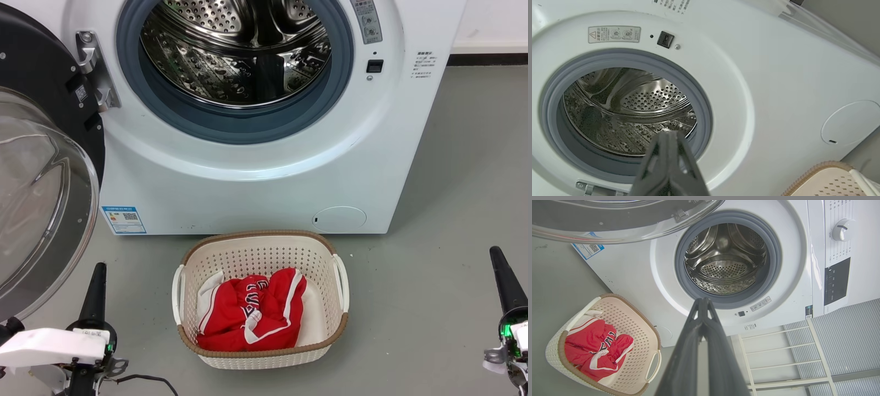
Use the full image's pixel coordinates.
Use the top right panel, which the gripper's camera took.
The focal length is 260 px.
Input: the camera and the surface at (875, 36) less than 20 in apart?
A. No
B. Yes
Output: A
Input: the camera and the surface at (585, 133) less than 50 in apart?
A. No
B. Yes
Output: B
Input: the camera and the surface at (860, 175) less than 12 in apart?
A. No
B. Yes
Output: A
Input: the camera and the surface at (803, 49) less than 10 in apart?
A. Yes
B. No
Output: B
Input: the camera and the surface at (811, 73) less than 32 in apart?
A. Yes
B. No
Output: A
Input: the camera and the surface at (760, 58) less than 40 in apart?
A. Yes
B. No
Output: A
